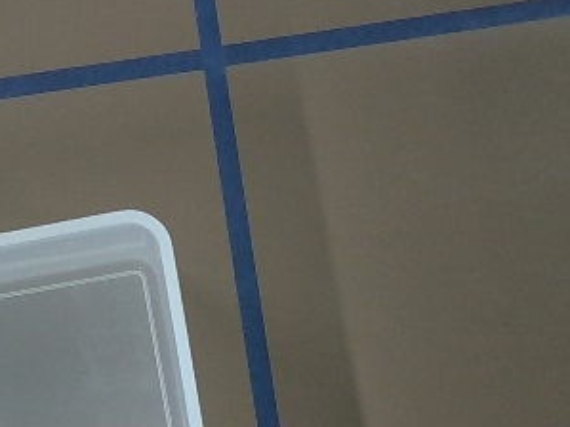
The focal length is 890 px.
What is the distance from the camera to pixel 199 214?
40.5cm

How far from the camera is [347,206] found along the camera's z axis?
41.2cm

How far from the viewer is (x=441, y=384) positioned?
40.8cm

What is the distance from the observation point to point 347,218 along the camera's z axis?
1.350 feet

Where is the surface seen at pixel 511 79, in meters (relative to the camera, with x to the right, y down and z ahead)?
(0.104, -0.062, 0.426)

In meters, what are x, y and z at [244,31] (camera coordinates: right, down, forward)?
(-0.019, -0.085, 0.416)

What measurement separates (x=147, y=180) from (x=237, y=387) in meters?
0.103

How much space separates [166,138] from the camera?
40.7cm

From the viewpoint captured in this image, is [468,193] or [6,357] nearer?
[6,357]

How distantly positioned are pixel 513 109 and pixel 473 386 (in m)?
0.128

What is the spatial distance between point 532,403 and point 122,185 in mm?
208

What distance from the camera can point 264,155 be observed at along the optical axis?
1.347 ft

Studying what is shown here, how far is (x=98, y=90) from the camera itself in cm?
40.6

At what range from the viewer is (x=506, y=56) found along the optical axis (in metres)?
0.427

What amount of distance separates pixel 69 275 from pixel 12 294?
1.08 inches

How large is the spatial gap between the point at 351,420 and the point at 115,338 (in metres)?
0.112

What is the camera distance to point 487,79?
0.425 metres

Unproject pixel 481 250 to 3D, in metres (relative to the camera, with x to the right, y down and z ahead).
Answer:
(0.088, 0.017, 0.416)

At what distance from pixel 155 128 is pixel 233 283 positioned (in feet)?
0.262
